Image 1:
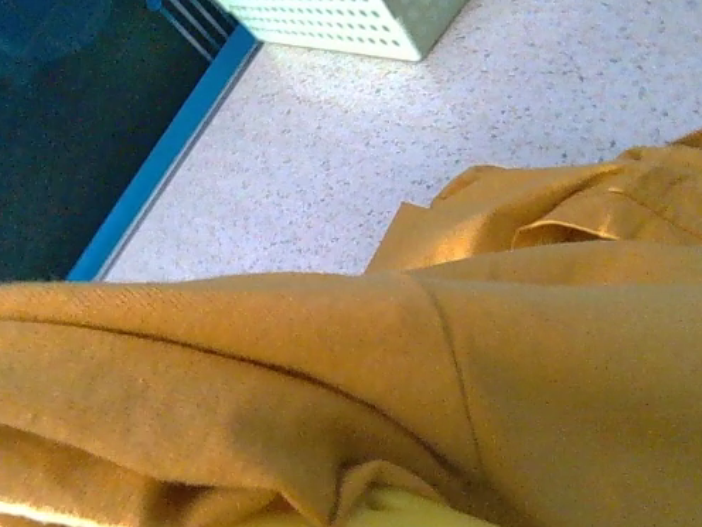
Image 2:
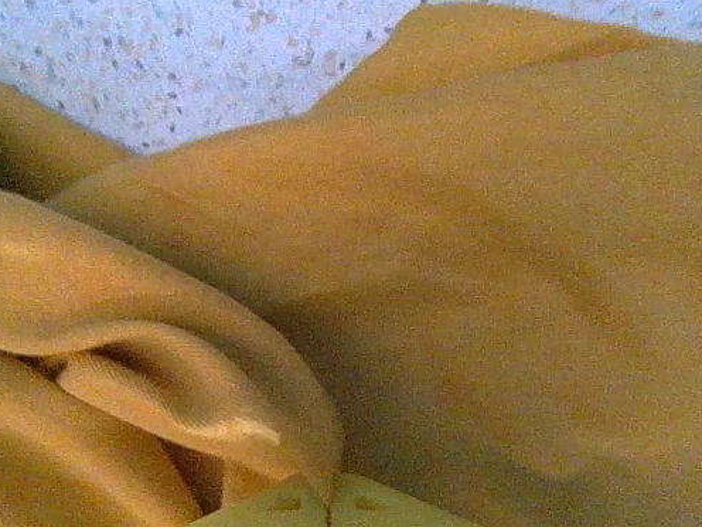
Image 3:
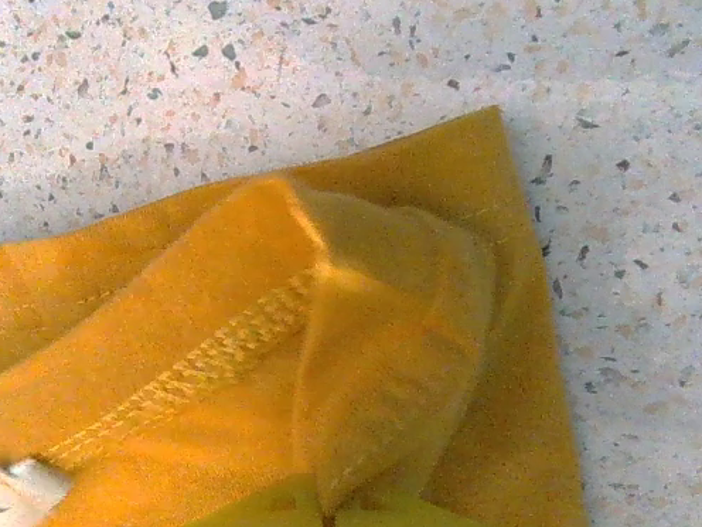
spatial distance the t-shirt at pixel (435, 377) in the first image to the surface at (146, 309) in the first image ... 46 mm
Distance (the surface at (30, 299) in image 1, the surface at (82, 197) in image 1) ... 656 mm
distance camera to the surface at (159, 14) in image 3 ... 119 mm
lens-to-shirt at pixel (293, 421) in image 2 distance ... 88 mm
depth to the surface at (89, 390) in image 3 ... 93 mm
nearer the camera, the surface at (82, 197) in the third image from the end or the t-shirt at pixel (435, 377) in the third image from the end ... The t-shirt at pixel (435, 377) in the third image from the end
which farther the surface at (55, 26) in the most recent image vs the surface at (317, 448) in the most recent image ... The surface at (55, 26) in the most recent image
